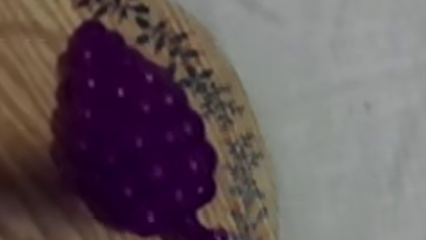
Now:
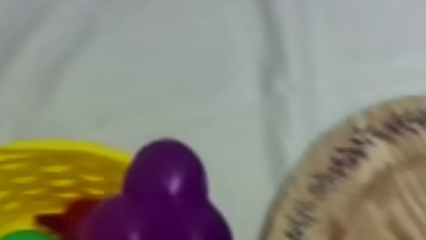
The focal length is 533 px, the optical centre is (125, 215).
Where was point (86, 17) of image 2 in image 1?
out of view
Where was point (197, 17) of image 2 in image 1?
out of view
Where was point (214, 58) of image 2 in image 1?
out of view
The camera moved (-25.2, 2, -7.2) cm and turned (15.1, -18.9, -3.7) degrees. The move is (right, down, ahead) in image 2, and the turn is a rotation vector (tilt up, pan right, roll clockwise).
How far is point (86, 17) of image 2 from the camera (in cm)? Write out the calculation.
Match in image 1: out of view, so can't triangulate
Estimated depth ≈ 48.1 cm
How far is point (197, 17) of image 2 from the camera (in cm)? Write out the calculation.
Match in image 1: out of view, so can't triangulate
Estimated depth ≈ 46.3 cm
